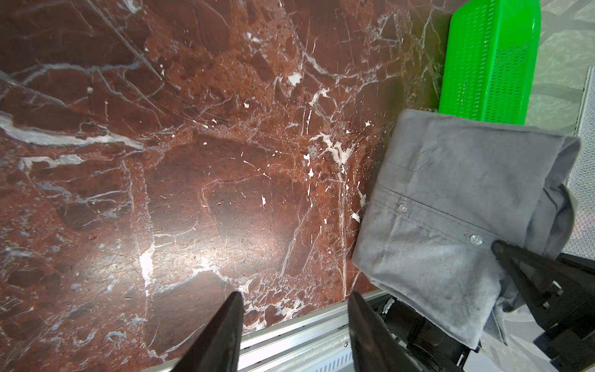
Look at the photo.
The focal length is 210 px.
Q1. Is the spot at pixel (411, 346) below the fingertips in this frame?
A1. yes

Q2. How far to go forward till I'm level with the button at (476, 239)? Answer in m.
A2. 0.139 m

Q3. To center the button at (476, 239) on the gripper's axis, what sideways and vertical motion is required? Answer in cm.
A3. 22.5 cm right, 8.4 cm down

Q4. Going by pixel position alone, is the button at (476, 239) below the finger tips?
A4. no

